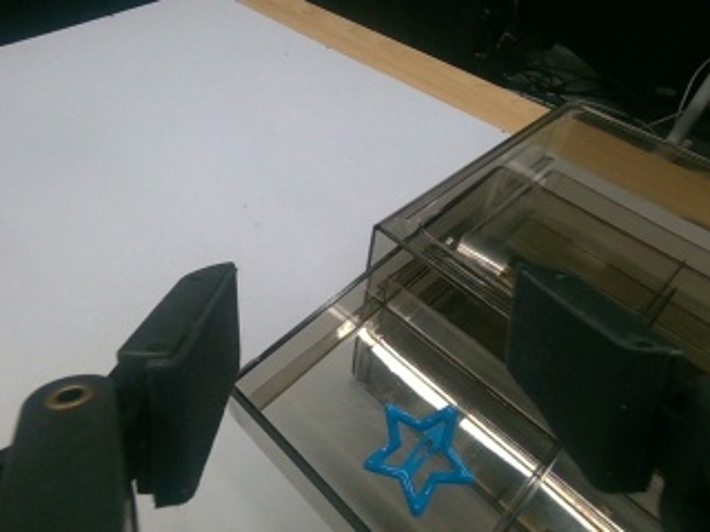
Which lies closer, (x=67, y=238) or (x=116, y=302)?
(x=116, y=302)

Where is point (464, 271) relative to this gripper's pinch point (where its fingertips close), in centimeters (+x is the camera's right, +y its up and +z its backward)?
(3.2, 0.5, -3.9)

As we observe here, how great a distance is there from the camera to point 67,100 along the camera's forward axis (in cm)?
38.1

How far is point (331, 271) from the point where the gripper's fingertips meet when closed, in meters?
0.170

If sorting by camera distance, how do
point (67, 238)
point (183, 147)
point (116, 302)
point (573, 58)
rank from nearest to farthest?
point (116, 302)
point (67, 238)
point (183, 147)
point (573, 58)

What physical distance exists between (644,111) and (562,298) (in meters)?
1.967

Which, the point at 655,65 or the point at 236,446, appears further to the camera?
the point at 655,65

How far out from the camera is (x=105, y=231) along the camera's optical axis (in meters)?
0.288

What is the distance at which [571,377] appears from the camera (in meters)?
0.082

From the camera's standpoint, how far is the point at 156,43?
456 mm

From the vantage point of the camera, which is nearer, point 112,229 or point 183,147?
point 112,229

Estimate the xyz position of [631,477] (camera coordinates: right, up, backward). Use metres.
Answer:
(0.041, -0.032, -0.074)

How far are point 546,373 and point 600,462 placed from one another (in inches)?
0.68

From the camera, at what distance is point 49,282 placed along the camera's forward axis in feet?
0.849

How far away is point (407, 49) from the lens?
517 millimetres

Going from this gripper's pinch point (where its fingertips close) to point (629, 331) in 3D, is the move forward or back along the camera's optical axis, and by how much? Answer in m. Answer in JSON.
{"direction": "back", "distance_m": 0.039}

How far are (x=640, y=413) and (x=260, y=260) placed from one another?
0.234 meters

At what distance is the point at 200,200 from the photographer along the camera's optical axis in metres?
0.313

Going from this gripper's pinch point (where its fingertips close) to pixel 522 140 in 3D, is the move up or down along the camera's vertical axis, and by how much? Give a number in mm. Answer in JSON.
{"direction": "up", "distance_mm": 58}

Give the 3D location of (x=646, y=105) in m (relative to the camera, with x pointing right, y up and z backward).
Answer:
(0.989, 0.547, -1.697)

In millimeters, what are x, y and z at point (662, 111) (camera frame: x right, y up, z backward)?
(1035, 522, -1691)

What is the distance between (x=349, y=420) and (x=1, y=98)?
387mm

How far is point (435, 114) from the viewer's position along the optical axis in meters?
0.398

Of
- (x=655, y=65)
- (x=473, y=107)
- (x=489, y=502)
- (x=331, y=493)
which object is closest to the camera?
(x=331, y=493)

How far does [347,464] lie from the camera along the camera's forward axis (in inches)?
8.23

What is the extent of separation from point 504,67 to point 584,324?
2.050 meters
